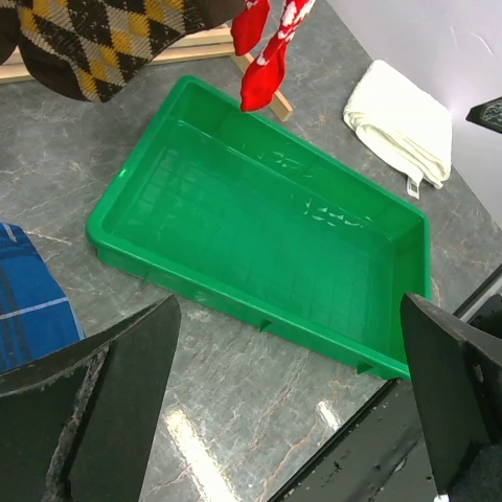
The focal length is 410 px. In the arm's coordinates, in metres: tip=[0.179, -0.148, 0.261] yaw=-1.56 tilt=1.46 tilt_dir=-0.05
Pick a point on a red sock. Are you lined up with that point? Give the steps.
Red sock: at (249, 23)
Where the gripper would land if lowered vertically: (149, 419)
Error right in the picture ~ -0.009 m (measured parallel to the ground, though from here the point appears right of the landing spot)
Error up in the picture ~ 0.266 m
Picture right, in the arm's axes = (cos(yaw), sin(yaw)) = (cos(-1.56), sin(-1.56)) = (0.011, -1.000)
Picture up, in the arm's axes = (-sin(yaw), cos(yaw)) = (1.000, 0.011)
Move = error right * picture right + error up * picture up = -0.009 * (0.011, -1.000) + 0.266 * (1.000, 0.011) = (0.266, 0.012) m
Target = tip + move = (0.179, -0.148) + (0.266, 0.012) = (0.445, -0.136) m
Distance to move = sqrt(0.266**2 + 0.012**2) = 0.266 m
Lined up (within 0.02 m)? 0.266 >= 0.02, so no
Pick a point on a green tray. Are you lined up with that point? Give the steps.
Green tray: at (223, 209)
Where the gripper would land if lowered vertically: (149, 419)
Error right in the picture ~ 0.042 m
Error up in the picture ~ 0.233 m
Picture right, in the arm's axes = (cos(yaw), sin(yaw)) = (cos(-1.56), sin(-1.56)) = (0.011, -1.000)
Picture up, in the arm's axes = (-sin(yaw), cos(yaw)) = (1.000, 0.011)
Move = error right * picture right + error up * picture up = 0.042 * (0.011, -1.000) + 0.233 * (1.000, 0.011) = (0.233, -0.039) m
Target = tip + move = (0.179, -0.148) + (0.233, -0.039) = (0.412, -0.187) m
Distance to move = sqrt(0.233**2 + (-0.039)**2) = 0.236 m
Lined up (within 0.02 m)? 0.236 >= 0.02, so no
